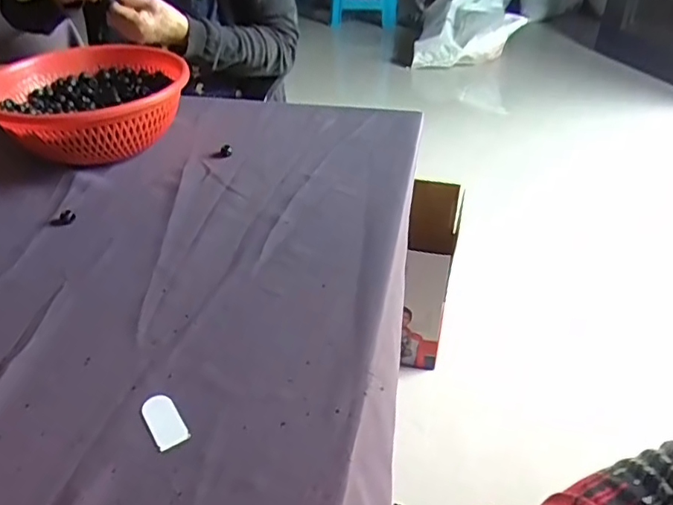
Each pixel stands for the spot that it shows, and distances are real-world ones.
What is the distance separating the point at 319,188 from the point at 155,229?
0.191 meters

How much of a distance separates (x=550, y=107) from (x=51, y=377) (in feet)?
7.217

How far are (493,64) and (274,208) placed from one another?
1.533 m

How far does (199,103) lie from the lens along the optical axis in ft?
2.588

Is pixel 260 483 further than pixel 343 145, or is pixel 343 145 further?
pixel 343 145

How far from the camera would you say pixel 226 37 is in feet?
2.710

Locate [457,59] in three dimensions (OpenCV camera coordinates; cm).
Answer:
(39.8, -63.3, 188.7)

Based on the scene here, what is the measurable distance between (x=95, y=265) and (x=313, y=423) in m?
0.280

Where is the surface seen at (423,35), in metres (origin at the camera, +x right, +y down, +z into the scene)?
(0.252, -0.632, 1.671)

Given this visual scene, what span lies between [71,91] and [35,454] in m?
0.524

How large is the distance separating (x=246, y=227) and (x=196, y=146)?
19.5cm

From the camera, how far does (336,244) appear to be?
0.578 m

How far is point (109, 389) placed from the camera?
432mm

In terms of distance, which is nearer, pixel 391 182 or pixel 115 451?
pixel 115 451

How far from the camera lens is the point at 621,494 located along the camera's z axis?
0.308m

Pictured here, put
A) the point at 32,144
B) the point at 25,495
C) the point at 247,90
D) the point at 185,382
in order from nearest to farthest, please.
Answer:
the point at 25,495, the point at 185,382, the point at 32,144, the point at 247,90

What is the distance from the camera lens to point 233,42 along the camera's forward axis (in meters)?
0.838

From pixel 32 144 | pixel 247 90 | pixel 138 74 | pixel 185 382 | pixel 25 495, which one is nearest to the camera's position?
pixel 25 495

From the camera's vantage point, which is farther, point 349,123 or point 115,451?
point 349,123

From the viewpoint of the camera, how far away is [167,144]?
71.0 centimetres

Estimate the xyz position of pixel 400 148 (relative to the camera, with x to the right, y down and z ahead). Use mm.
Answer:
(74, -122, 667)

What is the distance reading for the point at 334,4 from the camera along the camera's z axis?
6.156 ft

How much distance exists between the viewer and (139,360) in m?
0.451
